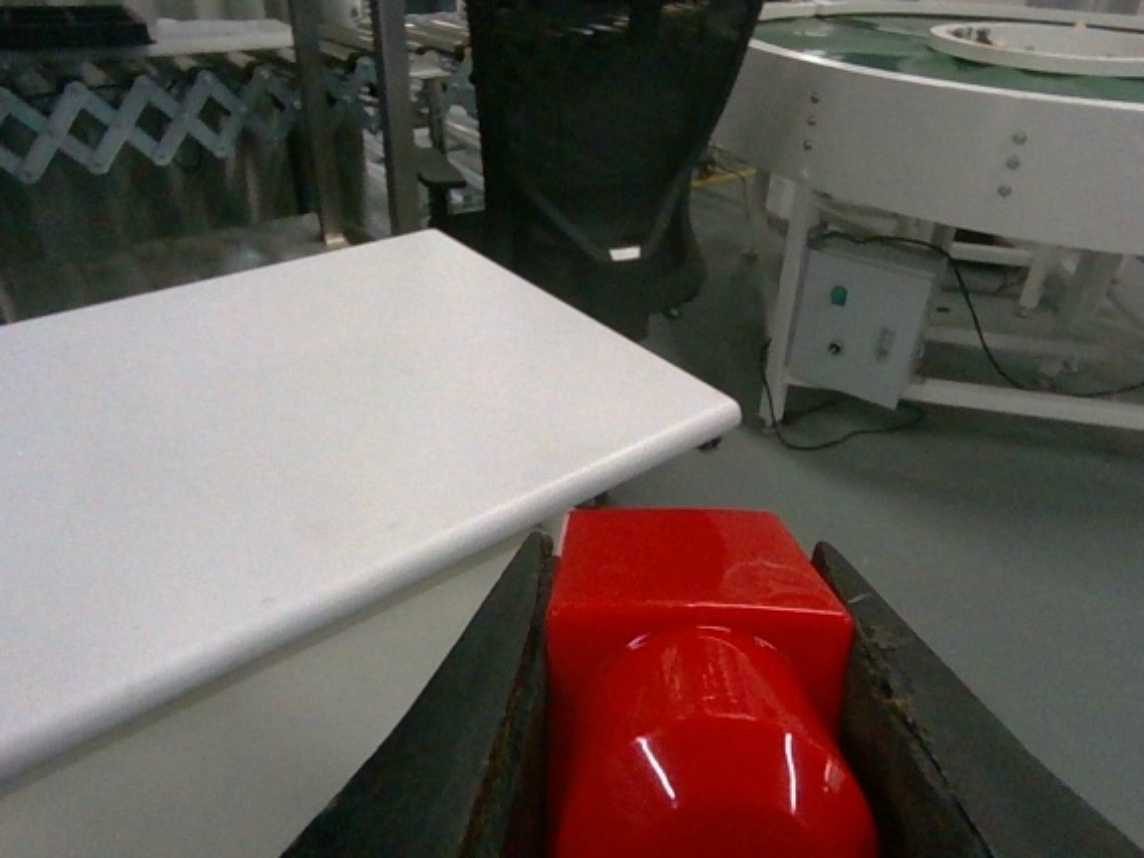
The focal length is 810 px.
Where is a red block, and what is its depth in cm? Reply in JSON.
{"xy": [699, 685], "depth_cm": 7.1}
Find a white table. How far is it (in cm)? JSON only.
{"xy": [244, 434], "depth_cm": 58.7}
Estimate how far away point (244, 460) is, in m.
0.56
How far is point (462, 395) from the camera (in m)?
0.64
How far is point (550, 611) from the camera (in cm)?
8.3
